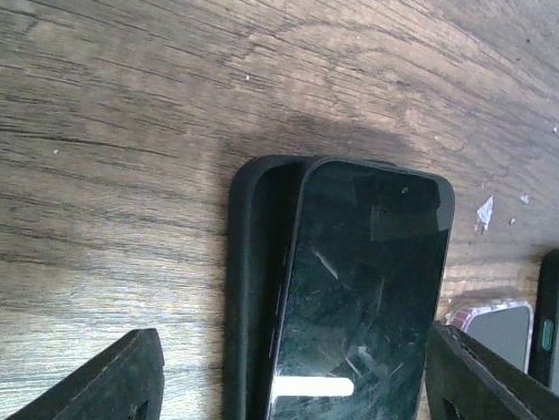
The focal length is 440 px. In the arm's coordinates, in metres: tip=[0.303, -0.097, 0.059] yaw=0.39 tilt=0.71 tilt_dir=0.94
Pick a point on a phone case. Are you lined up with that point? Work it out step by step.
Phone case: at (256, 216)
Where the gripper would land if it went straight down: (197, 294)
Offset right in the picture ≈ 0.015 m
Offset up in the picture ≈ 0.025 m
Picture right, in the arm's axes = (cos(yaw), sin(yaw)) = (cos(0.39), sin(0.39)) = (0.925, 0.380)
Picture up, in the arm's axes = (-sin(yaw), cos(yaw)) = (-0.380, 0.925)
Move = offset right × picture right + offset up × picture up = 0.015 × (0.925, 0.380) + 0.025 × (-0.380, 0.925) = (0.004, 0.029) m
New position = tip + move = (0.303, -0.097) + (0.004, 0.029) = (0.307, -0.068) m
Length of the move = √(0.004² + 0.029²) = 0.029 m
Lined up (within 0.02 m)? 0.029 ≥ 0.02, so no
